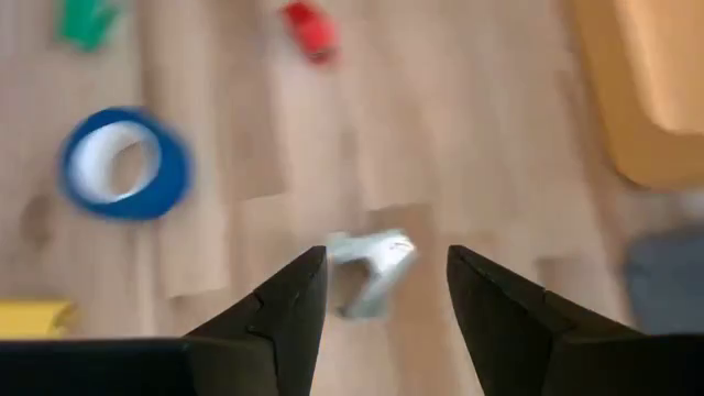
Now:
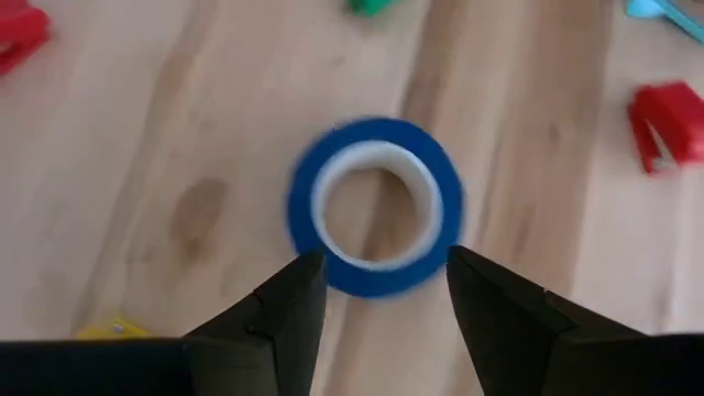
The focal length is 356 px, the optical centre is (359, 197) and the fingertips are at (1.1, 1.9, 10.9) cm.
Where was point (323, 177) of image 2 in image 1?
[81, 160]
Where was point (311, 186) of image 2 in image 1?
[69, 169]
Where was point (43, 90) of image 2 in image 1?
out of view
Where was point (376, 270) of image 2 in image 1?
[131, 195]
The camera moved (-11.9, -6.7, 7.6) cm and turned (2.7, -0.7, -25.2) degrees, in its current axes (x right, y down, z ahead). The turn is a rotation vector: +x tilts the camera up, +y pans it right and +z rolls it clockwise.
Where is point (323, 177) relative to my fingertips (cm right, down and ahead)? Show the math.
Match in image 1: (81, 160)
Lens distortion: small
With the camera's turn undone = (81, 160) rotated by (-2.7, 0.7, 25.2) degrees = (129, 65)
Shift in x = 129 - 323 = -194 px
Pixels from centre = 129 - 359 = -230 px
Depth = (focal length * move right - pixels from centre * move ahead) / shift = (356 * (-11.9) - (-230) * 7.6) / (-194) = (-4236.4 - (-1748)) / (-194) = -2488.4 / (-194) = 12.8 cm
Right of the camera = (x - centre x) * depth / focal length = (323 - 359) * 12.8 / 356 = -1.3 cm
Down from the camera = (y - centre y) * depth / focal length = (177 - 197) * 12.8 / 356 = -0.7 cm
Offset = (right, down, depth) - fingertips = (-1.3, -0.7, 12.8) - (1.1, 1.9, 10.9) = (-2.4, -2.6, 1.9) cm
If I closed now, would that point be between the fingertips? no
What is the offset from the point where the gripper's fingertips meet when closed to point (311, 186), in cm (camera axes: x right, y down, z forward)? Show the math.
Match in image 1: (69, 169)
Lens distortion: small
With the camera's turn undone = (69, 169) rotated by (-2.7, 0.7, 25.2) degrees = (114, 68)
Shift in x = 114 - 311 = -197 px
Pixels from centre = 114 - 359 = -245 px
Depth = (focal length * move right - pixels from centre * move ahead) / shift = (356 * (-11.9) - (-245) * 7.6) / (-197) = (-4236.4 - (-1862)) / (-197) = -2374.4 / (-197) = 12.1 cm
Right of the camera = (x - centre x) * depth / focal length = (311 - 359) * 12.1 / 356 = -1.6 cm
Down from the camera = (y - centre y) * depth / focal length = (186 - 197) * 12.1 / 356 = -0.4 cm
Offset = (right, down, depth) - fingertips = (-1.6, -0.4, 12.1) - (1.1, 1.9, 10.9) = (-2.7, -2.3, 1.2) cm
If I closed now, would that point be between the fingertips? no
